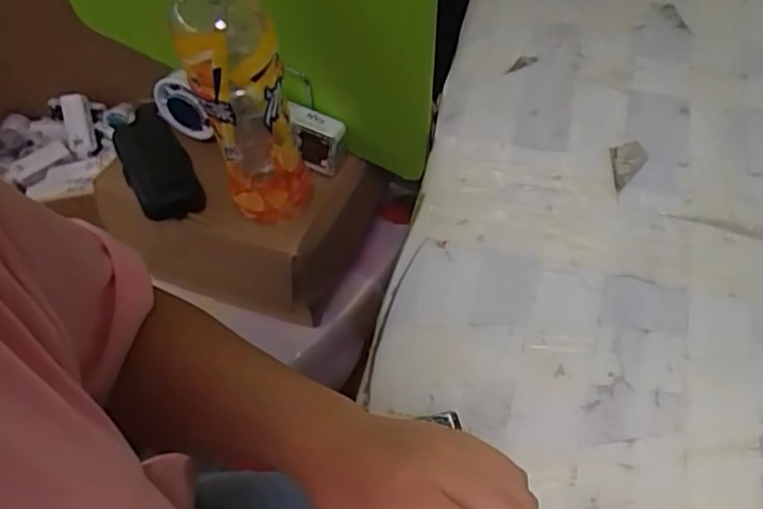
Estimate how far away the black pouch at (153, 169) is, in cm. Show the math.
Endpoints: (139, 105), (198, 213)
True size ≈ 10.4 cm
Apparent size = √((198 − 139)² + (213 − 105)²) = 123 px
Focal length ≈ 640 px
Depth = focal length × true size / apparent size = 640 × 10.4 / 123 = 54.1 cm
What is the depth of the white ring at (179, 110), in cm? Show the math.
Endpoints: (169, 74), (205, 142)
True size ≈ 6.9 cm
Apparent size = √((205 − 169)² + (142 − 74)²) = 77 px
Depth = focal length × true size / apparent size = 640 × 6.9 / 77 = 57.4 cm
